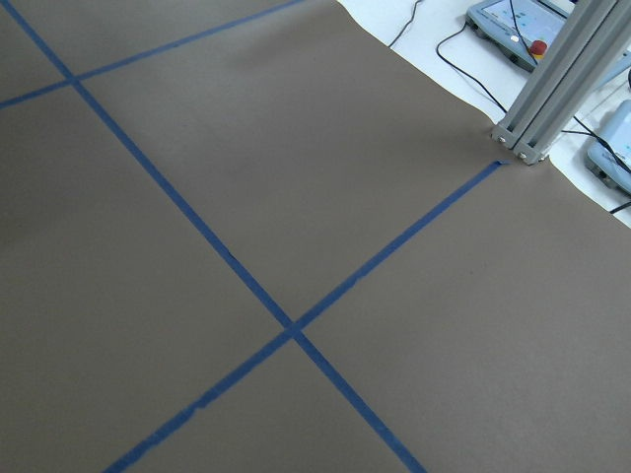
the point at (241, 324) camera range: 404 millimetres
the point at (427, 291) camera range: 453 millimetres
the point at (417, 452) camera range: 368 millimetres
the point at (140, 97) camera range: 541 millimetres
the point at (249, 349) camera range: 393 millimetres
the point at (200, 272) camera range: 426 millimetres
